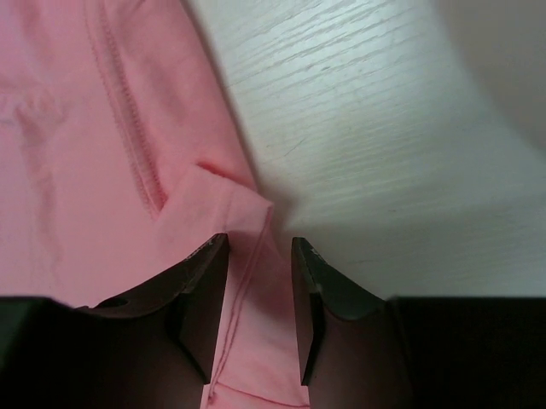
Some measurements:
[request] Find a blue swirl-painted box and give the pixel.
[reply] blue swirl-painted box not visible
